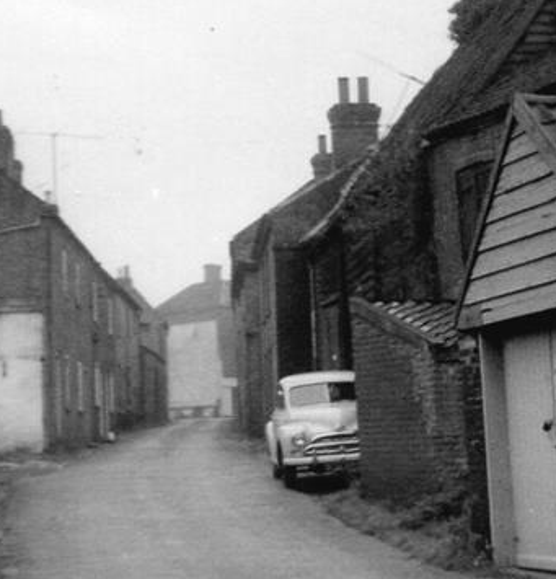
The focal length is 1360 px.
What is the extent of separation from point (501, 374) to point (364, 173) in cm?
1802

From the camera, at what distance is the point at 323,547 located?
15.8 m

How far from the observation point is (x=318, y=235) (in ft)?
113

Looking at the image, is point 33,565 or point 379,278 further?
point 379,278

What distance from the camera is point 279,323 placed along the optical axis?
39.0 meters

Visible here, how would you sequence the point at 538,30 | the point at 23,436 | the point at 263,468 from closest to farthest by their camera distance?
1. the point at 538,30
2. the point at 263,468
3. the point at 23,436

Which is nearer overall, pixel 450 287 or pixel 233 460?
pixel 450 287

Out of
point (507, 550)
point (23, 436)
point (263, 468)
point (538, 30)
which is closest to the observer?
point (507, 550)

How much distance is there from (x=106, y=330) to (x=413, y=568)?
130ft

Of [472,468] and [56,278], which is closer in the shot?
[472,468]

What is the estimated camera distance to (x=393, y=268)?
95.9 feet

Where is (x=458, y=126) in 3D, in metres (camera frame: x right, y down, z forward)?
(3.40, -3.06, 25.22)

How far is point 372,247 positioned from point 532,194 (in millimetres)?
18866

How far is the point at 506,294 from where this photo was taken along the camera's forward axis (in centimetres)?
1213

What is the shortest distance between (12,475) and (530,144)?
65.9 feet

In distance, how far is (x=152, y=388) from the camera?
7523 cm

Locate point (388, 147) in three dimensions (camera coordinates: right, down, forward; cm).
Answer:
(238, -305, 2894)

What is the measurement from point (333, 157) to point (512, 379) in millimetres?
28488

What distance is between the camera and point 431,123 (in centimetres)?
2663

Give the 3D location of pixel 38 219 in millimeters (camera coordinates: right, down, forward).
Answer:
(-6784, -2003, 38775)

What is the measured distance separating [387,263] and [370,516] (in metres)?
11.7

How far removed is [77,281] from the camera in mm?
44290

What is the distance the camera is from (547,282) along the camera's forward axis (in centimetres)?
1126
